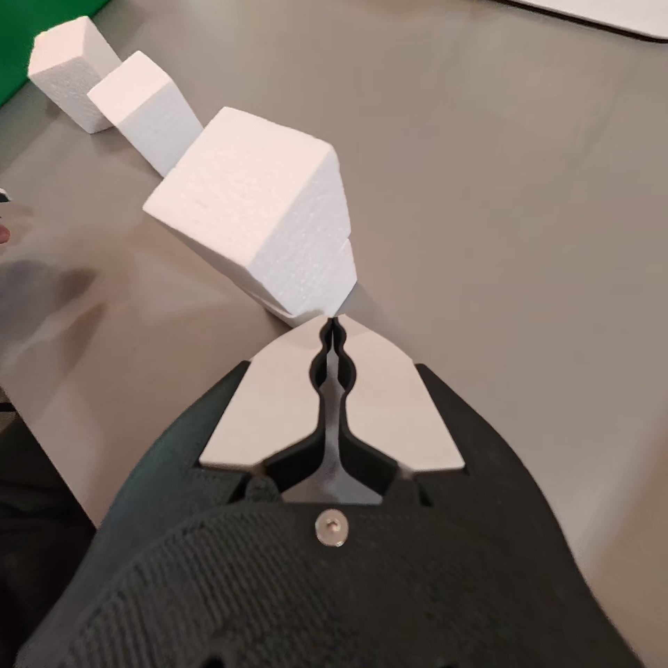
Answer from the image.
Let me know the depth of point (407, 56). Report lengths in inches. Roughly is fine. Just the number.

9

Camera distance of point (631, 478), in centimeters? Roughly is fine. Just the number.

13

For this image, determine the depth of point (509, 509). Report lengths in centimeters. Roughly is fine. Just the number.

6

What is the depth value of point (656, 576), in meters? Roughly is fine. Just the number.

0.12

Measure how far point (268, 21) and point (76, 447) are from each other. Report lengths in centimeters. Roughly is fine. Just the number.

39

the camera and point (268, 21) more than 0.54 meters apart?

No.

